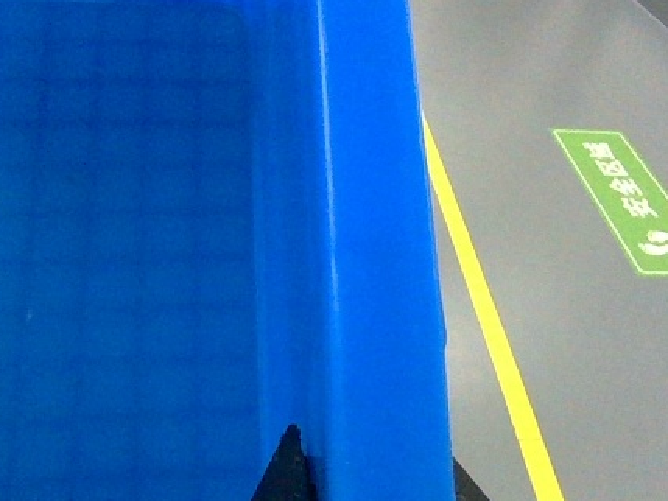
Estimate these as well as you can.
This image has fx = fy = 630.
Comparing how far point (131, 248) and point (530, 475) are from the camera, the farther is point (530, 475).
The depth of the green floor sign near (636, 203) is 190.0 centimetres.
Of point (14, 106) and point (128, 479), the more distant from the viewpoint is point (14, 106).
Along the camera's viewing axis, point (223, 59) is 28.1 centimetres out.
Point (198, 30) lies at a distance from the green floor sign near (636, 203) of about 187.9 centimetres.
From point (372, 28) to point (128, 479) it is 18.3 centimetres.
Point (14, 106) lies at a distance from point (530, 475) of about 120.0 centimetres.
Point (198, 30) appears at a camera distance of 28.4 centimetres.
